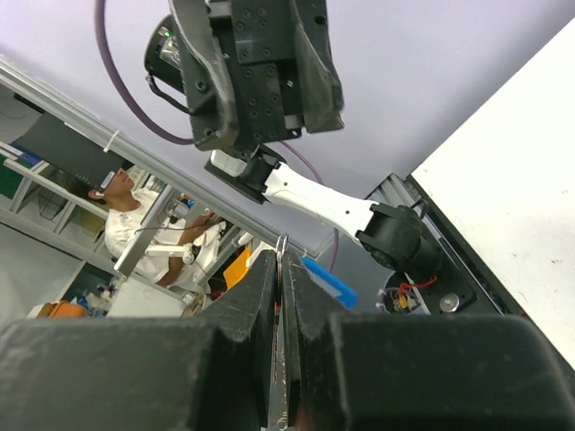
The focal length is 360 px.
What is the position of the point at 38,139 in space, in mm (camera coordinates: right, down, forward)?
(-552, -167, 780)

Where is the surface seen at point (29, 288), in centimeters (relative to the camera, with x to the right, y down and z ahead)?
(-179.1, 52.0, 244.2)

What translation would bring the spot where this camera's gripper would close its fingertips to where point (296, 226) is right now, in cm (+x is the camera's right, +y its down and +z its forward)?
(3.0, 1.2, 71.3)

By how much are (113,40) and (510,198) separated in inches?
28.04

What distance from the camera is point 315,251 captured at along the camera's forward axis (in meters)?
0.897

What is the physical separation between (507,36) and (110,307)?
2687 mm

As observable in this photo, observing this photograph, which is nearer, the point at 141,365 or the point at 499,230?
the point at 141,365

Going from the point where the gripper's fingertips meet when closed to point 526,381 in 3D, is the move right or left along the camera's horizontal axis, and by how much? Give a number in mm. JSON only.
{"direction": "right", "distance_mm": 24}

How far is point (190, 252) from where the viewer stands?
57.18 inches

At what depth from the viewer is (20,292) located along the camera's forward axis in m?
2.388

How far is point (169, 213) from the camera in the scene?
99.7cm

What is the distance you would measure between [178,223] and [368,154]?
59.5 centimetres

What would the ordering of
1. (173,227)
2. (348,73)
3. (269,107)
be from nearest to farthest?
(269,107), (348,73), (173,227)

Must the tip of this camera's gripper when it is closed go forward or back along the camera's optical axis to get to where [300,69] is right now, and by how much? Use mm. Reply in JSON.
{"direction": "forward", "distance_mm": 74}

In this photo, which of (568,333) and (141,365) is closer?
(141,365)

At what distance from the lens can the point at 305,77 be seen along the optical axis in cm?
21.6

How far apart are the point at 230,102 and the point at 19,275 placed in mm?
2969

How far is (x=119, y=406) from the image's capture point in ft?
0.094

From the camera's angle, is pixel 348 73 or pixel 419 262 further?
pixel 348 73

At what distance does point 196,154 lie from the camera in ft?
2.419

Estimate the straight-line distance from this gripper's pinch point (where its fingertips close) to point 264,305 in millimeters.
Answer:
61

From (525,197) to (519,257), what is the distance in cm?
9.8

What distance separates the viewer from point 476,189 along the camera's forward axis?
1.951ft

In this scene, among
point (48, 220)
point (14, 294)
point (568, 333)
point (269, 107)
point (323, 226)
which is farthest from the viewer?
point (48, 220)

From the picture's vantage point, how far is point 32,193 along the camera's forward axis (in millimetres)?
2536

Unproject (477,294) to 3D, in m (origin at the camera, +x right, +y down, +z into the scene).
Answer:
(0.270, 0.112, 0.493)
